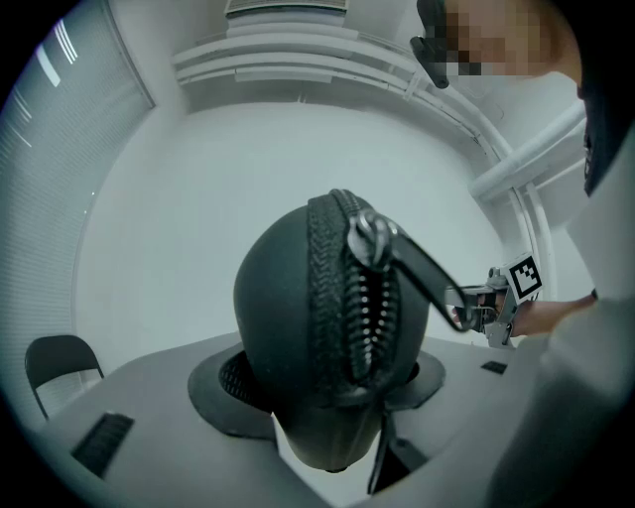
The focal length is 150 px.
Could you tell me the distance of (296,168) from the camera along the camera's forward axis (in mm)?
774

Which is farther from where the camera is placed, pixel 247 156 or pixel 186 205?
pixel 247 156

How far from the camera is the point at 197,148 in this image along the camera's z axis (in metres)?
0.740

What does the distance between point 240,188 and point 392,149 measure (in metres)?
1.121

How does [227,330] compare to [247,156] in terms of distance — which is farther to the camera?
[247,156]

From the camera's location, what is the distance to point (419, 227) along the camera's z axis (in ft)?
2.622

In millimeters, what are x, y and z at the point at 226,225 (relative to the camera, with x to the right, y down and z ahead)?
(-433, -132, 639)

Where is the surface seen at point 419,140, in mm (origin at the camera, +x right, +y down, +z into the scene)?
(982, -1107, 1089)

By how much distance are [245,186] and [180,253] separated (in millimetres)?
473

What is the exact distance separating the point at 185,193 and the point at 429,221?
4.855ft

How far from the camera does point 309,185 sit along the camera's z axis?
2.477 ft

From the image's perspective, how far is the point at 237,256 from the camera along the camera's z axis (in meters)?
0.613

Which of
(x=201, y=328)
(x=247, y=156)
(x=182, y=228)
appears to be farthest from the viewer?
(x=247, y=156)

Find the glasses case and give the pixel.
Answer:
[332,338]

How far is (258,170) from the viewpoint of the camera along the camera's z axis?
0.741m

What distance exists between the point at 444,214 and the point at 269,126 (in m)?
1.413

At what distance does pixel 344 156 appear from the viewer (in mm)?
852

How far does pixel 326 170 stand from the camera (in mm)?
800
